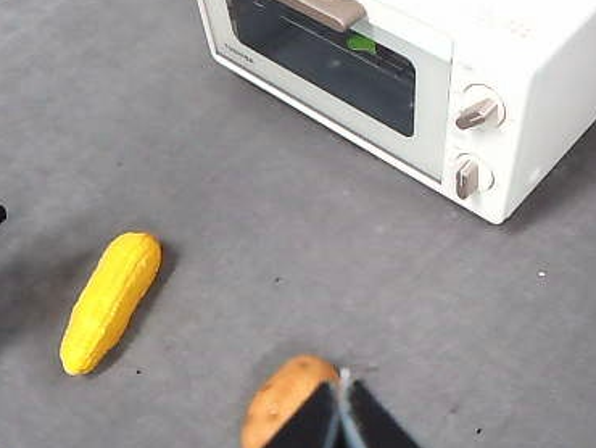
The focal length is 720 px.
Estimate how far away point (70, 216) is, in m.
0.69
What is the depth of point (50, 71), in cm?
80.3
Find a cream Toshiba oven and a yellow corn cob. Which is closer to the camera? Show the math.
Cream Toshiba oven: at (450, 20), depth ~ 51.5 cm
Yellow corn cob: at (121, 281), depth ~ 60.1 cm
Comparison: 51.5 < 60.1
Answer: cream Toshiba oven
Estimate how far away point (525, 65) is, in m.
0.49
